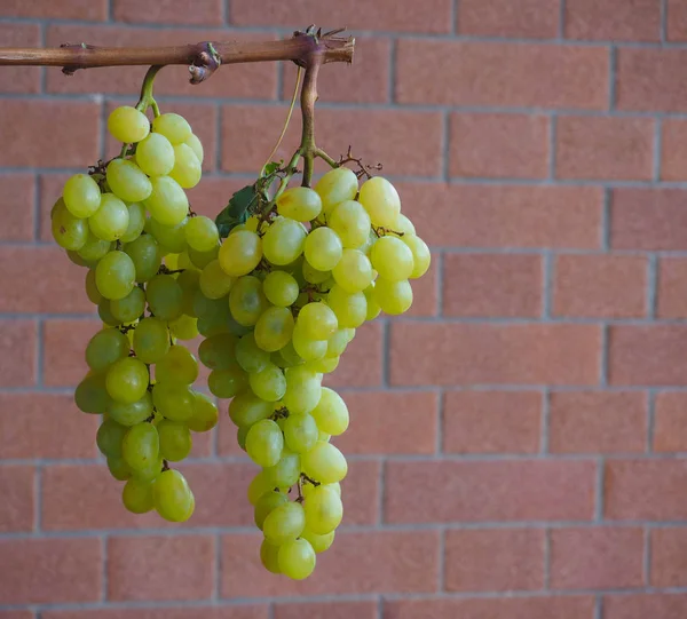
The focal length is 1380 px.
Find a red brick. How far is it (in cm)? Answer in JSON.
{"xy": [170, 76], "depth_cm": 132.5}
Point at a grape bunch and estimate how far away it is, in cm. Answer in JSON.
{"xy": [141, 302], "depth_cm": 75.6}
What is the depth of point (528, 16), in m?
1.376
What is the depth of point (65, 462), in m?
1.346
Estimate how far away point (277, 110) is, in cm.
134.6
